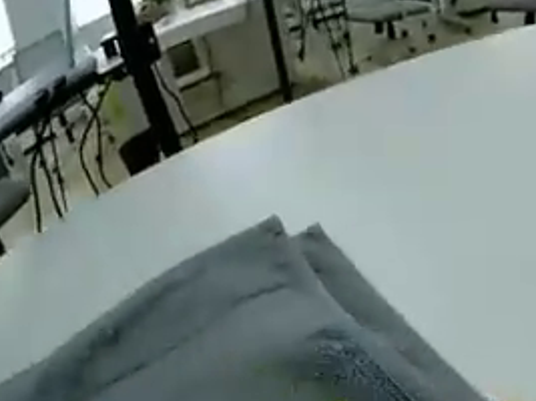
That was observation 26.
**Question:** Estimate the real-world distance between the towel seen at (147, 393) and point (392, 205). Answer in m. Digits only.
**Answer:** 0.187

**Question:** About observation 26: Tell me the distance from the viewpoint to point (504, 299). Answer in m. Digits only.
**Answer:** 0.175

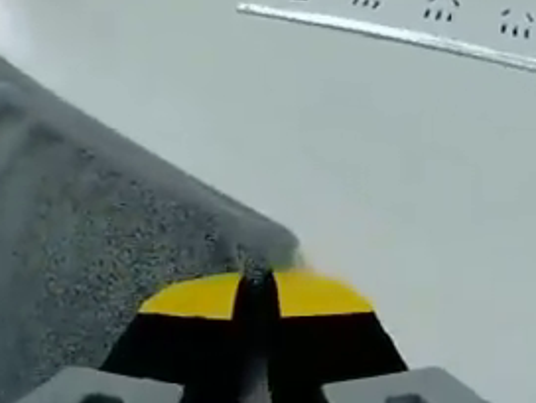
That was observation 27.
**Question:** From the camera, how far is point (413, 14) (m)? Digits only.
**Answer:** 0.194

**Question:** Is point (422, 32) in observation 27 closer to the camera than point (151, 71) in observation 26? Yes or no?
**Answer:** Yes

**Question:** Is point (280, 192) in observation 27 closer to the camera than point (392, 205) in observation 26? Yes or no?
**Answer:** Yes

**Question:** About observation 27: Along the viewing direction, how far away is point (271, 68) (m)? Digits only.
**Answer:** 0.198

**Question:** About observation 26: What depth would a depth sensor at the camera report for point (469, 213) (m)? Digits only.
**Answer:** 0.234

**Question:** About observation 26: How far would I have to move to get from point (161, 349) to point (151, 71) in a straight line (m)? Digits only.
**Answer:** 0.501

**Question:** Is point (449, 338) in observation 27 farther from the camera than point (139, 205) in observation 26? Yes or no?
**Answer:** No

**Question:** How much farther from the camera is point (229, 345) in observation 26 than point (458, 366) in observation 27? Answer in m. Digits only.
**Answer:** 0.100

